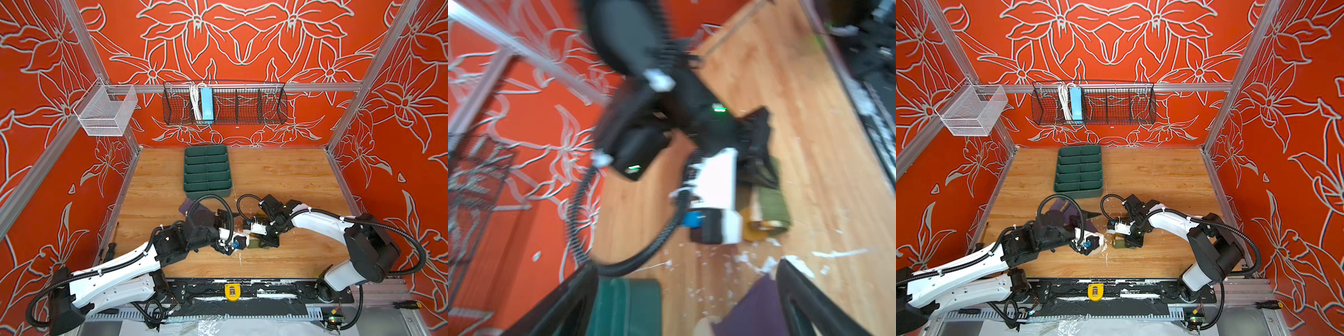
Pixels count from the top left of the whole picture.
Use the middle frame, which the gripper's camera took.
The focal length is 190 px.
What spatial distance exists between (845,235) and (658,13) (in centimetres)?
28.0

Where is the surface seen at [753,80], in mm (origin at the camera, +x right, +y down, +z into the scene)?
(164, -164, 362)

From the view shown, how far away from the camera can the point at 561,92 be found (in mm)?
744

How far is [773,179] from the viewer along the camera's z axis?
0.234m

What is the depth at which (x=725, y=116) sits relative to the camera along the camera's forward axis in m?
0.194

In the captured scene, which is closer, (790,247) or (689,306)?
(790,247)

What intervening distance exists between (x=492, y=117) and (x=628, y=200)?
0.451 meters

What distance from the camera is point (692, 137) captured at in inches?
8.08

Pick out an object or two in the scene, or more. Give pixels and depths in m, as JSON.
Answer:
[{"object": "purple sock", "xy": [758, 305], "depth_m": 0.238}]

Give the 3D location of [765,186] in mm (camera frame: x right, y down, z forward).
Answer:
(118, 21, 229)

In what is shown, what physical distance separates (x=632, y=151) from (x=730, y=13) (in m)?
0.580

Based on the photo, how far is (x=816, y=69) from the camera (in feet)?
0.916

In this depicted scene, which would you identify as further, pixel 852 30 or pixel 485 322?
pixel 485 322

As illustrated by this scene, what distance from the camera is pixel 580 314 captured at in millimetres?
87

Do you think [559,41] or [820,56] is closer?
[820,56]

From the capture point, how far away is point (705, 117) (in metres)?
0.188

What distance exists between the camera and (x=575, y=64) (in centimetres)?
71.2

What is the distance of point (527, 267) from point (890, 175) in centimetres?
76.2
